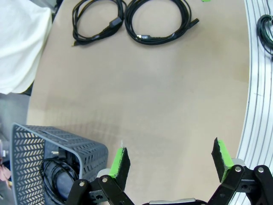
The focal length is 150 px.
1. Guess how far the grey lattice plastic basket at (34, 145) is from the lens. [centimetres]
34.7 centimetres
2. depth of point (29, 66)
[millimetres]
411 millimetres
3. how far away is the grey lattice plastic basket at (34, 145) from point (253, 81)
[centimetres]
57.8 centimetres
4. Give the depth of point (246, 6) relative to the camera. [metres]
0.292 metres
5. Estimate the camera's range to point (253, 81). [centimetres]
28.3 centimetres
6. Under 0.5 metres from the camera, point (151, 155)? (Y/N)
Y
